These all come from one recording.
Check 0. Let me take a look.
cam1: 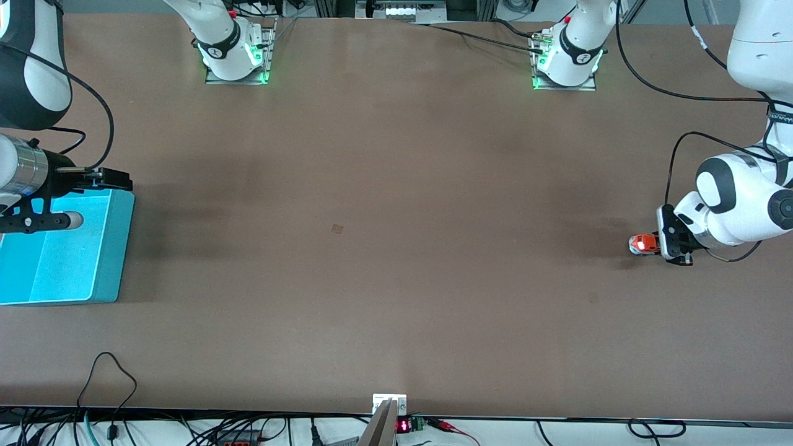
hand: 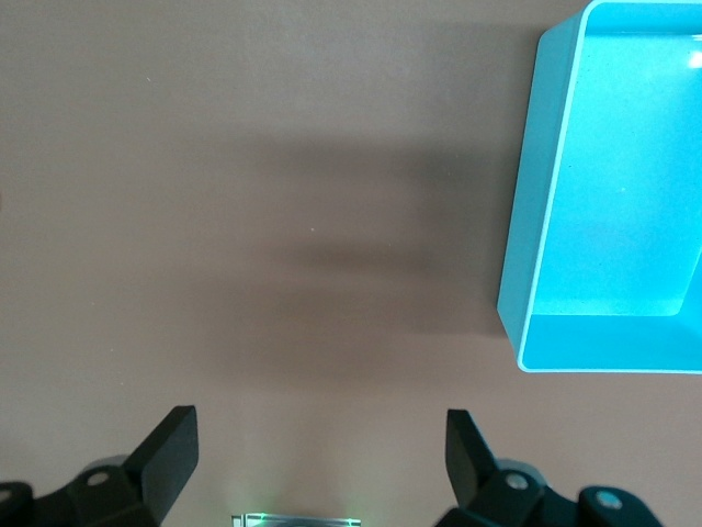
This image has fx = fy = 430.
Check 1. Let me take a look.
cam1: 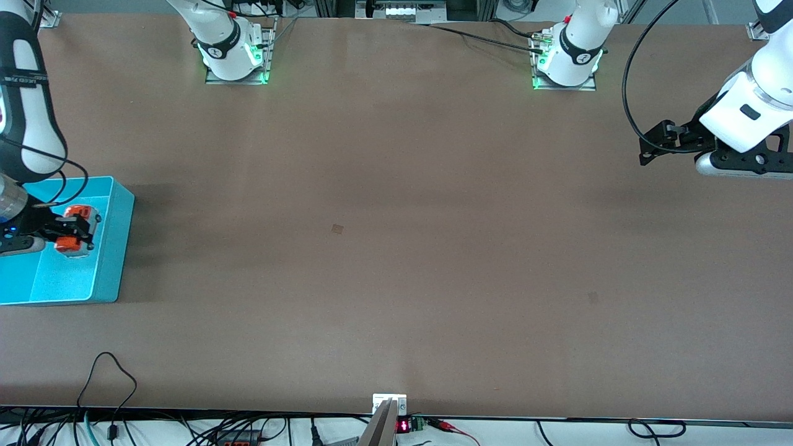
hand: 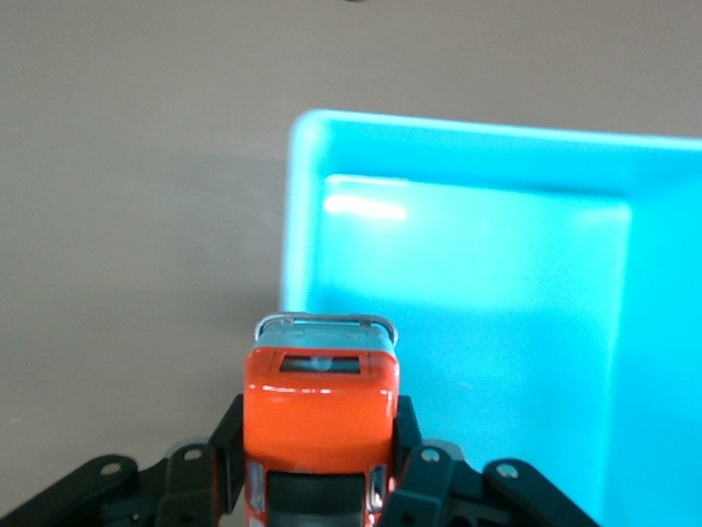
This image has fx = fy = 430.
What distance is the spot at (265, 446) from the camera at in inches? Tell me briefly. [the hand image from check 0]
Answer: The camera is 23.0 inches from the spot at (265, 446).
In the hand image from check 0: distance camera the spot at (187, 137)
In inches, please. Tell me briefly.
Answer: Close to 16.9 inches.
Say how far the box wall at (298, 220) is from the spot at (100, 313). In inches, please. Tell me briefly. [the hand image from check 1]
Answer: 7.6 inches or so.
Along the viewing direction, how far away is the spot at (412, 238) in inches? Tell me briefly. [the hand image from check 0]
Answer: It's about 18.5 inches away.
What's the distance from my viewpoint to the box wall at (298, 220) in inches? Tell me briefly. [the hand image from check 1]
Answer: 8.1 inches, roughly.
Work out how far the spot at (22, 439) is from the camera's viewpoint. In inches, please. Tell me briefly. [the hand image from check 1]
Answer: Looks like 12.1 inches.
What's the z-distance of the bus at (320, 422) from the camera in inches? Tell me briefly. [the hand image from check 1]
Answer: 4.6 inches or so.
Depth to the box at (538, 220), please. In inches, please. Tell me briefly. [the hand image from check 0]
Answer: Looks like 14.8 inches.
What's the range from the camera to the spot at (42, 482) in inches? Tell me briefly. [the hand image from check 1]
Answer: I'd estimate 12.1 inches.
